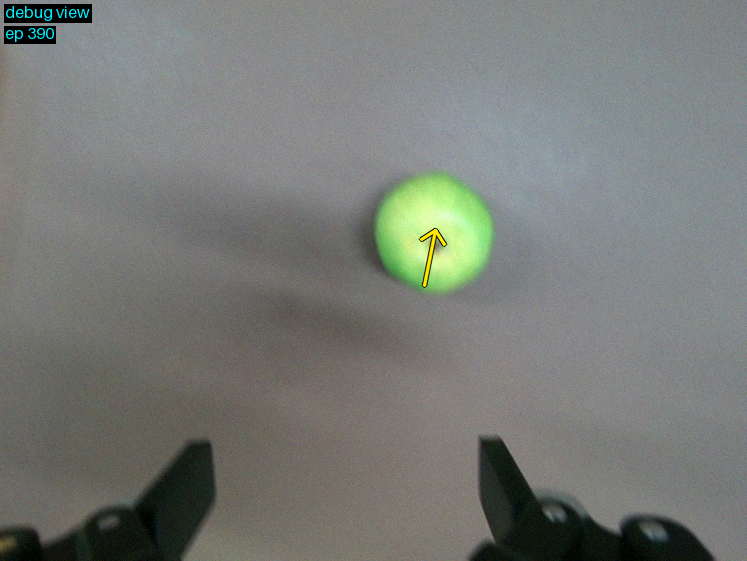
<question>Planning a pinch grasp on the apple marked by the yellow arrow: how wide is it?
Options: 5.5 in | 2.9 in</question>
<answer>2.9 in</answer>
